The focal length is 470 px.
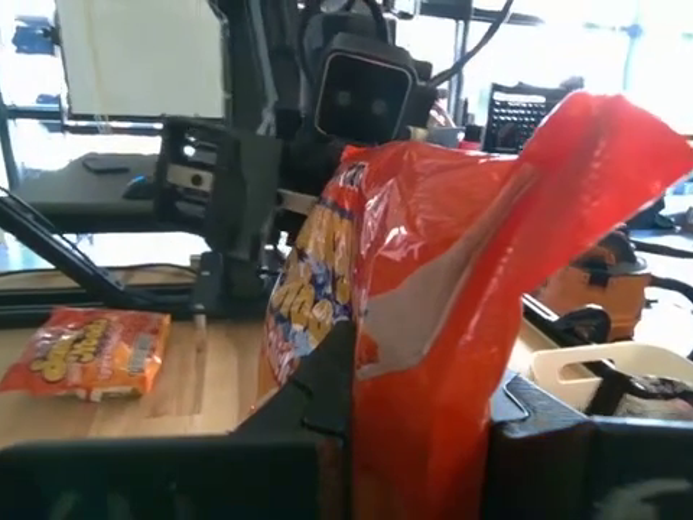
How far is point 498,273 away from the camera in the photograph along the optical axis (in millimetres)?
62

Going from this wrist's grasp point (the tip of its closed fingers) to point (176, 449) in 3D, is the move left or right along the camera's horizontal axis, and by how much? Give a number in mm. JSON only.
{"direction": "left", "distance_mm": 23}

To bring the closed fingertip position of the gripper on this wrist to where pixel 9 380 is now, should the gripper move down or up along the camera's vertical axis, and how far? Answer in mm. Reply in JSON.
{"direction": "down", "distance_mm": 81}

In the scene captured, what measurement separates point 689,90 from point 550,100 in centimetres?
291.4

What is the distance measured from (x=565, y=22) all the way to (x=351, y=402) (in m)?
4.39

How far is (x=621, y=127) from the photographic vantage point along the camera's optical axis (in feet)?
0.20

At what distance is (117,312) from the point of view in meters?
0.50

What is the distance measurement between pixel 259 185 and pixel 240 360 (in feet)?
1.04

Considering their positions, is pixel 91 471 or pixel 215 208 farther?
pixel 215 208

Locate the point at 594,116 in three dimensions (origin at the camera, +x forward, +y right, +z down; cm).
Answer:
(6.1, 3.3, -1.9)

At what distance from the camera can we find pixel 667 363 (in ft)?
1.21

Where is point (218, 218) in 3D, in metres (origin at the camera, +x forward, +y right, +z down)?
(0.222, -0.061, -0.020)

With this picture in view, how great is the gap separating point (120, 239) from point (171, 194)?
0.68 meters

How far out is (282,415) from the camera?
6.3 centimetres

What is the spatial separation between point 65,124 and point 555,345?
3.39m

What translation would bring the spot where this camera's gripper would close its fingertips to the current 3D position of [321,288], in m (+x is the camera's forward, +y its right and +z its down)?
(0.023, -0.018, -0.011)

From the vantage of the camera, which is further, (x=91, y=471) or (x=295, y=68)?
(x=295, y=68)

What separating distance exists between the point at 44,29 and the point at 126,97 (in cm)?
78.0

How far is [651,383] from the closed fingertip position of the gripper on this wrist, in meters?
0.29

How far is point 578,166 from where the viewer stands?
6.1 cm

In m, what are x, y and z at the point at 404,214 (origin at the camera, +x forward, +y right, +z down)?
(0.081, 0.010, -0.008)

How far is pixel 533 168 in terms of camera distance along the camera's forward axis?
6.4 centimetres

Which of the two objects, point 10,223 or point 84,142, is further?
point 84,142

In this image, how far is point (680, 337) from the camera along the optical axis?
240.5 cm

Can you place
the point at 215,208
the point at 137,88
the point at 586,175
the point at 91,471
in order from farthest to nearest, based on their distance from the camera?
the point at 137,88 > the point at 215,208 > the point at 586,175 > the point at 91,471

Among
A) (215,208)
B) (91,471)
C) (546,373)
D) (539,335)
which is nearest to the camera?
(91,471)

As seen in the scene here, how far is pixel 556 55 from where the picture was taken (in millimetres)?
3713
